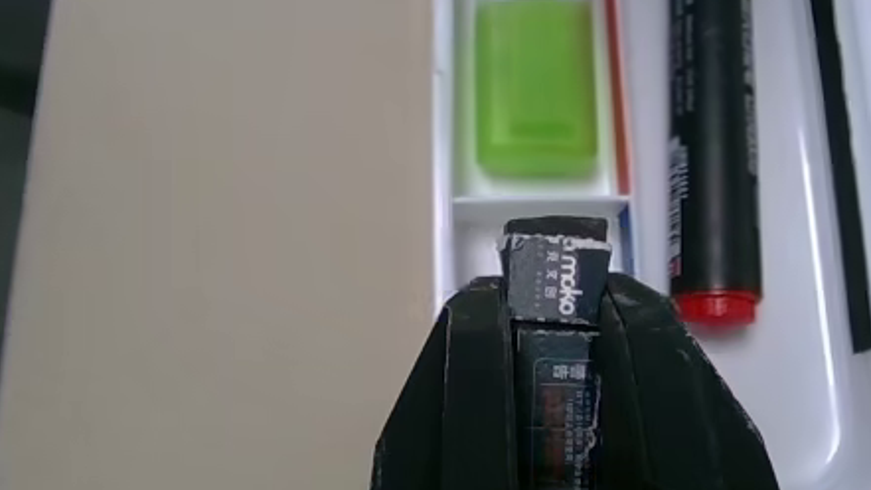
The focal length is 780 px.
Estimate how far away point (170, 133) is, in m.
0.160
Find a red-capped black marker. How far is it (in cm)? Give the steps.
Pixel: (713, 214)
Opposite edges: (671, 60), (752, 58)
Size in pixels = √((752 − 671)² + (60 − 58)²) = 81 px
Actual size ≈ 1.6 cm
Distance = focal length × actual size / size in pixels = 780 × 1.6 / 81 = 15.4 cm
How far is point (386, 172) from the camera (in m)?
0.161
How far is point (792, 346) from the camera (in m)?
0.153
